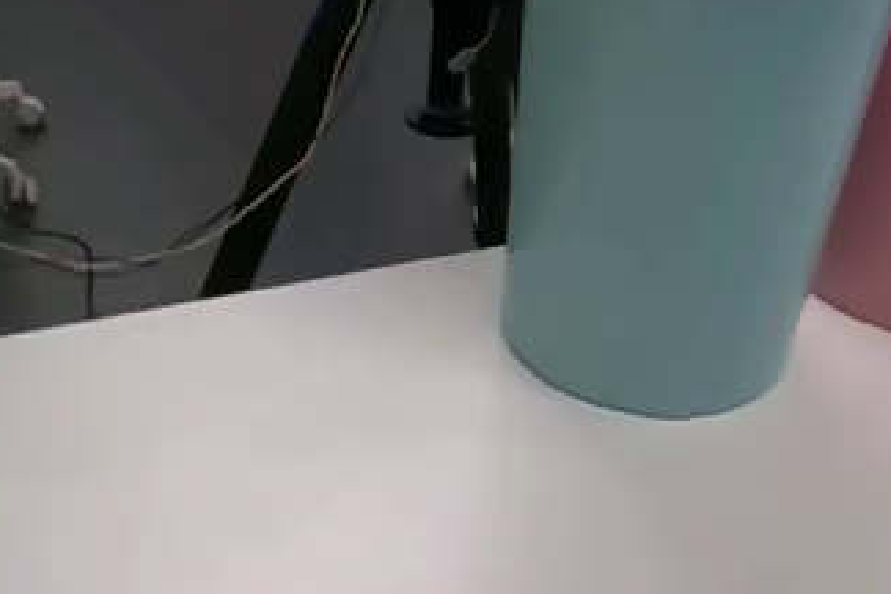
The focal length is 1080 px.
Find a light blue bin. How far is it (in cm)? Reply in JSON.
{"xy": [697, 78], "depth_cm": 40.4}
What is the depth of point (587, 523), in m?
0.441
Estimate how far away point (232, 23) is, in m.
3.109
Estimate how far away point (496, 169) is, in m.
1.134
